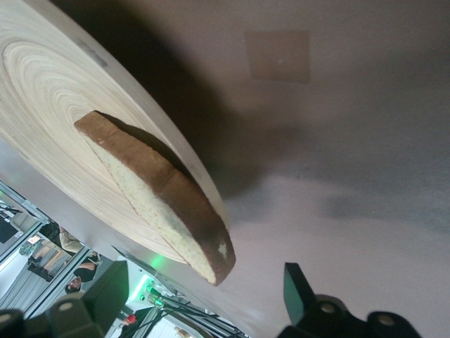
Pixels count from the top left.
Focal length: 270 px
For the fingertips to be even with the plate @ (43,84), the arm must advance 73 mm.
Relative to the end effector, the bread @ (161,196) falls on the left.
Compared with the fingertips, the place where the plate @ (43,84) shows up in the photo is higher.
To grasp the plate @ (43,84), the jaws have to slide left.
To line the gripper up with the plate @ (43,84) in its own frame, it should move 139 mm left and 123 mm up.
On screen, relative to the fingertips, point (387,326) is lower.
